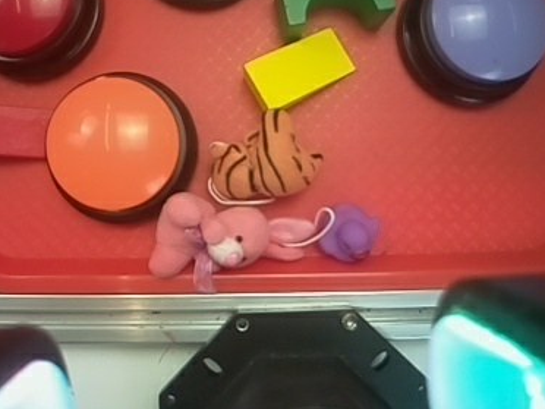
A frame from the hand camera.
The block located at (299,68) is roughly 3.1 centimeters across.
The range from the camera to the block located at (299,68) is 27.4 centimeters.
